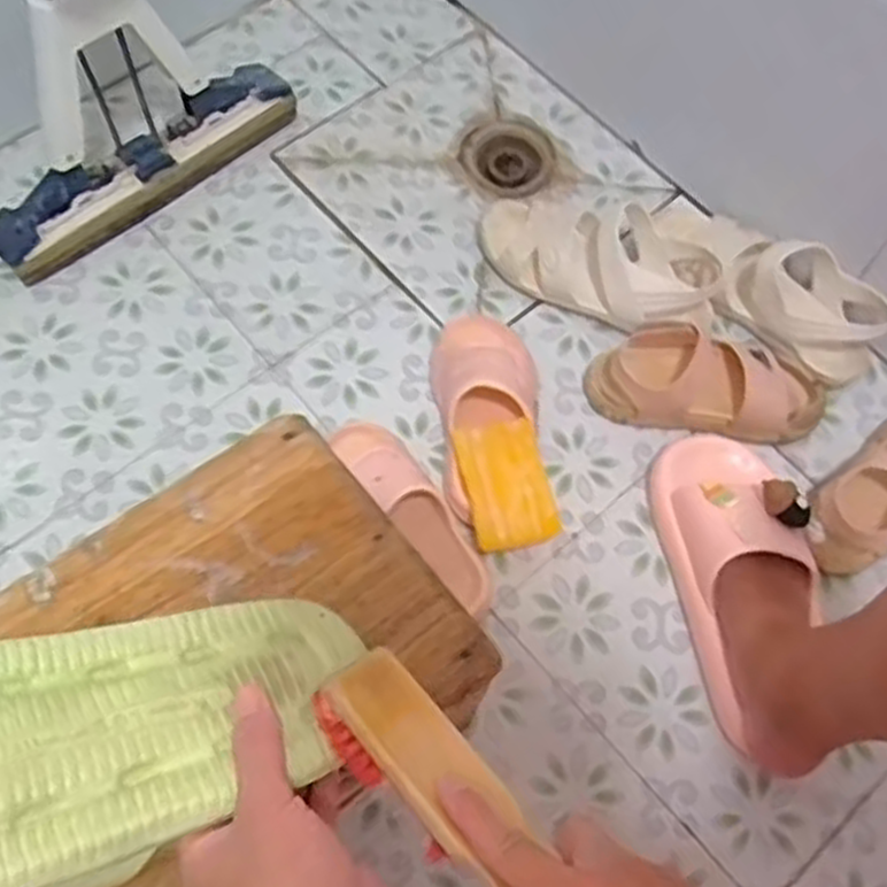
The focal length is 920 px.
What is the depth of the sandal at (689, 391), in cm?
83.5
